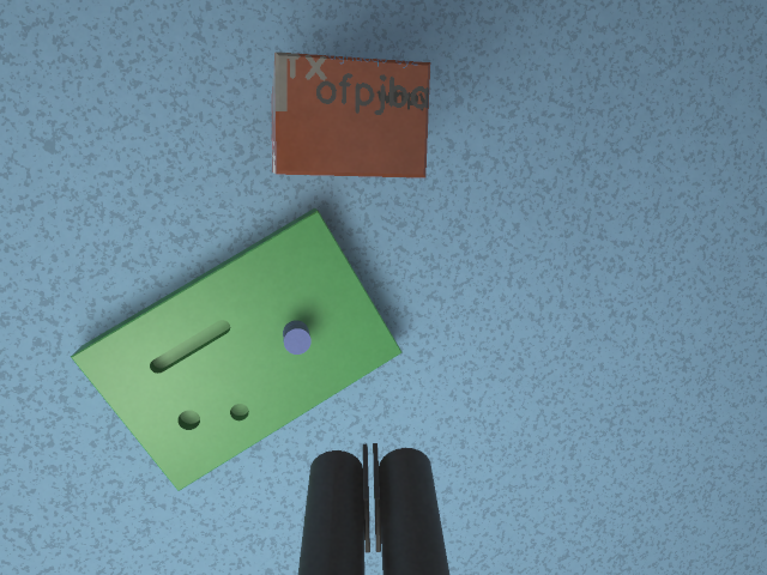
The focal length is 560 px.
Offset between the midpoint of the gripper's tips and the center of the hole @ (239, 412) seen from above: 4.8 cm
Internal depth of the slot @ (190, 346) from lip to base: 0.6 cm
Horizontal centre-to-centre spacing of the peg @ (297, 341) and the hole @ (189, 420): 5.3 cm
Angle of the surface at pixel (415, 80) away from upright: 90 degrees
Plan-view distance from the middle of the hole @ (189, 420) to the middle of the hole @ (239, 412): 1.9 cm
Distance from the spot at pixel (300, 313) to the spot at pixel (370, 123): 10.4 cm
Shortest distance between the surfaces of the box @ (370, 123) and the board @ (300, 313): 1.3 cm
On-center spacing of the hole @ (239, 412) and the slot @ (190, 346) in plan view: 3.2 cm
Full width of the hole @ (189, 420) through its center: 0.8 cm
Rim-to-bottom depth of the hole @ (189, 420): 0.5 cm
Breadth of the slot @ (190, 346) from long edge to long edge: 0.6 cm
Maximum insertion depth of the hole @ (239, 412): 0.4 cm
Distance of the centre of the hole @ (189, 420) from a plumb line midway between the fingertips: 6.3 cm
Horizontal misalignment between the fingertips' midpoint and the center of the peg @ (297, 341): 1.0 cm
